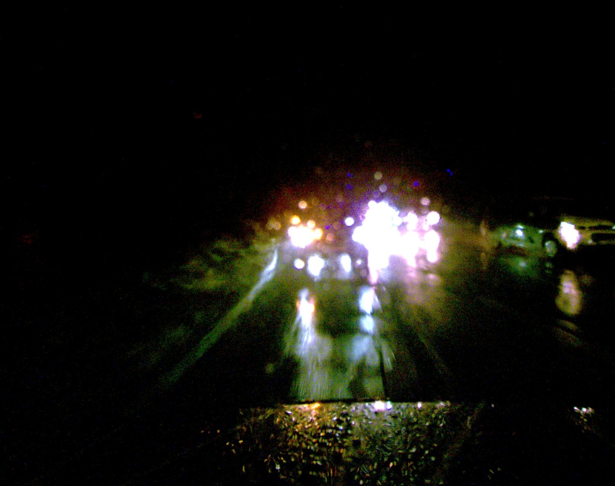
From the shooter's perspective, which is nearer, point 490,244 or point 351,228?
point 351,228

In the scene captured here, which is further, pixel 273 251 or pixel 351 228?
pixel 273 251

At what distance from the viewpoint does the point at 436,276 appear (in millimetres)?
8110

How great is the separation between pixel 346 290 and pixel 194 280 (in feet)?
10.1

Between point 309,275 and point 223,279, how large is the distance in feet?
6.50

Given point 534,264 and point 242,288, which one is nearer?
point 242,288

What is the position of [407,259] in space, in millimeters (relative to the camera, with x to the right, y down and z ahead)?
(2477, 426, 8875)

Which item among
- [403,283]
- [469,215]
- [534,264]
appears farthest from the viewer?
[469,215]

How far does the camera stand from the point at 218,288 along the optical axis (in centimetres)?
701

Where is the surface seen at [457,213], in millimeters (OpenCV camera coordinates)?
(27053, -5243, 63227)

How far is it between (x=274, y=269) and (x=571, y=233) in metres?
8.05

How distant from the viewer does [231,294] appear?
6.44m

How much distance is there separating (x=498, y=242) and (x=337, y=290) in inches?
273

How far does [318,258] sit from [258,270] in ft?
4.52

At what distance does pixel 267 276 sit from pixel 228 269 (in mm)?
874

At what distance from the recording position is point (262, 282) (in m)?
7.91

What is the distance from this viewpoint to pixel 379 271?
8.93 m

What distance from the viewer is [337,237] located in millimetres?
8452

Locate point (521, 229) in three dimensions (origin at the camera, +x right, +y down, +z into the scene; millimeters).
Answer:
(6482, -390, 10358)

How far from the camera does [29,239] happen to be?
182 ft

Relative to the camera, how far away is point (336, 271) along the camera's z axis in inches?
331

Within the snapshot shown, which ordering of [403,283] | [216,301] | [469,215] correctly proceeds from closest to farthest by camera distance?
[216,301] < [403,283] < [469,215]

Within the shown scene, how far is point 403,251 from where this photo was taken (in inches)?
433
